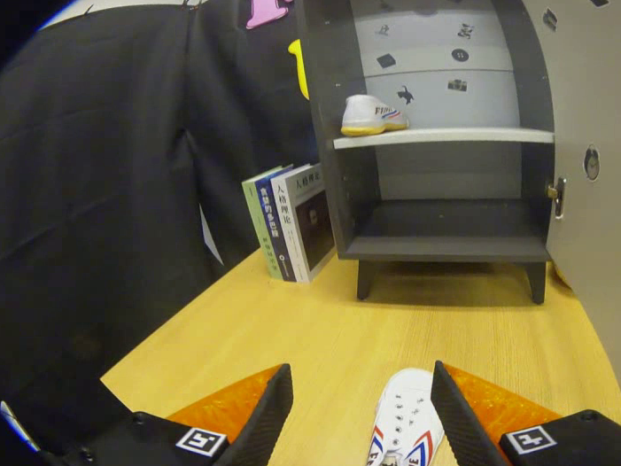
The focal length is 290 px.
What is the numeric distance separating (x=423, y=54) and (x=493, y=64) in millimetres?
157

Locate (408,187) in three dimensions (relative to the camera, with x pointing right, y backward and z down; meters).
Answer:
(0.235, -0.671, -0.131)

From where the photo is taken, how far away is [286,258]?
636 mm

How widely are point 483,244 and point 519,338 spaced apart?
0.18 m

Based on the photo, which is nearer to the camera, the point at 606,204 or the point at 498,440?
the point at 498,440

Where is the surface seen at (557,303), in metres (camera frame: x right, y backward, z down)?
(0.401, -0.336, 0.128)

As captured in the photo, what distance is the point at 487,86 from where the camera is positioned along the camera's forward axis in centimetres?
46.1

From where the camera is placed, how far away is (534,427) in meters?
0.05

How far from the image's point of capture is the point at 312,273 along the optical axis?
63.3cm

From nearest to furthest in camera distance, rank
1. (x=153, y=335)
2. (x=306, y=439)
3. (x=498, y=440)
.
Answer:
1. (x=498, y=440)
2. (x=306, y=439)
3. (x=153, y=335)

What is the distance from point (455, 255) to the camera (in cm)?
39.3

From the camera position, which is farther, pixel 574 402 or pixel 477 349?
pixel 477 349

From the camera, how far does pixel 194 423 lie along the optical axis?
7.8cm

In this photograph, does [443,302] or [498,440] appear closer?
[498,440]

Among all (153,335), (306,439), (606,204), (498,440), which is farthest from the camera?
(153,335)

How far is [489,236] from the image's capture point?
419 mm

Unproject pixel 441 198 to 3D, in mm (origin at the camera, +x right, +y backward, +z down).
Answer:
(307, -636, -98)

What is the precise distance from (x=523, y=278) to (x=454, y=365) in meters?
0.26

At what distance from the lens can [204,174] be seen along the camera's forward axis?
921mm

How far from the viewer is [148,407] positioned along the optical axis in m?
0.35

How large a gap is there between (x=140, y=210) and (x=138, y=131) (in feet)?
0.94

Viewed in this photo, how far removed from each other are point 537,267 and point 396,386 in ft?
1.00

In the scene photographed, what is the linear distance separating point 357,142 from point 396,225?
22.1 cm
